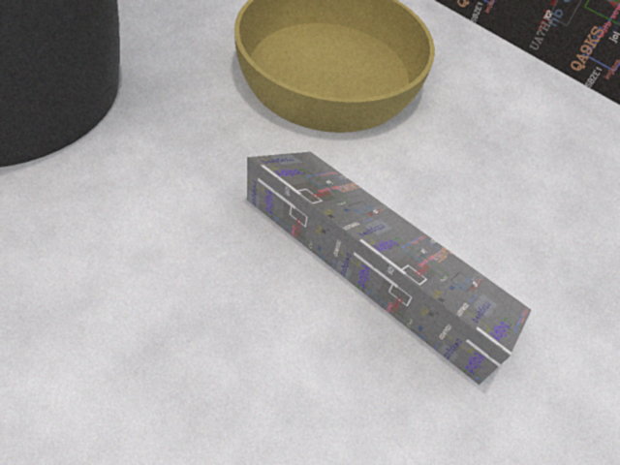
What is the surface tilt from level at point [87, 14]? Roughly 86 degrees.
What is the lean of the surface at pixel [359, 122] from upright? Roughly 17 degrees.
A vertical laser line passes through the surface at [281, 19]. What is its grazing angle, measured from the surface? Roughly 21 degrees.
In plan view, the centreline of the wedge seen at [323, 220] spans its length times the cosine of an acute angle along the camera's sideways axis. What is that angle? Roughly 41 degrees.
